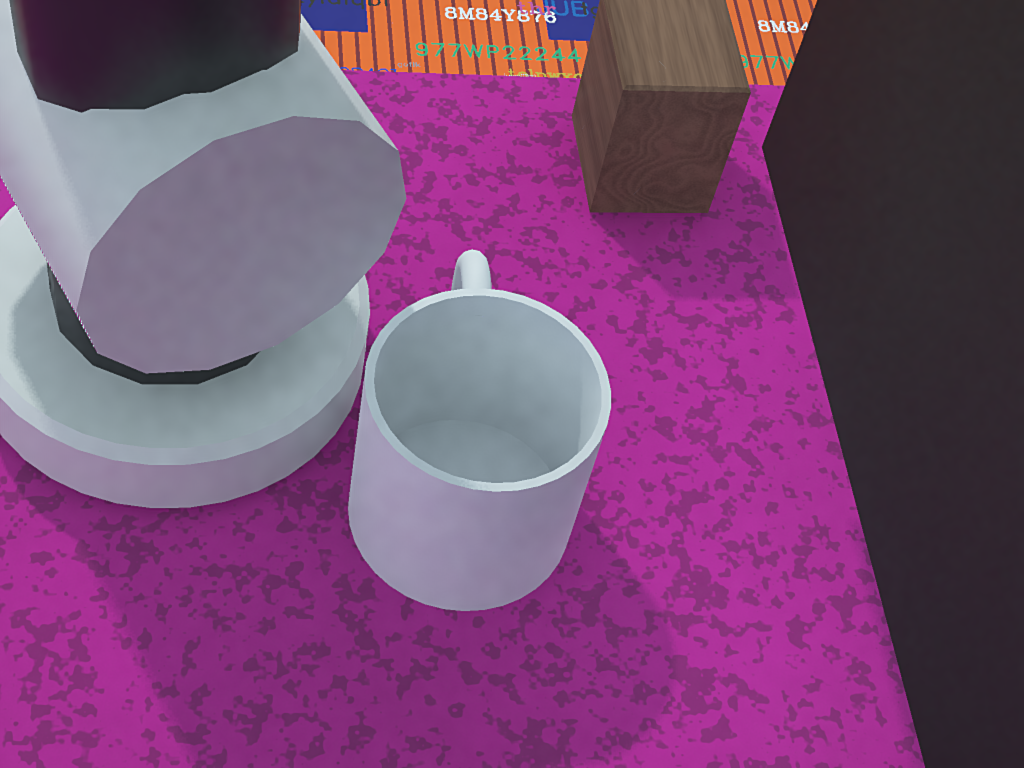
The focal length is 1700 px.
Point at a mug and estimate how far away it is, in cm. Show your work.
Position in the image: (474, 421)
Opposite edges: (417, 600), (519, 295)
Span in the image = √((519 − 417)² + (600 − 295)²) = 322 px
Physical span ≈ 10.8 cm
Distance = focal length × physical span / span in the image = 1700 × 10.8 / 322 = 57.0 cm
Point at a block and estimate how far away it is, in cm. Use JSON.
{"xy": [658, 105], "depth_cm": 64.3}
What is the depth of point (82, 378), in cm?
56.7
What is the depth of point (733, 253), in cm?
68.9
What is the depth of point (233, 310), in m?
0.520
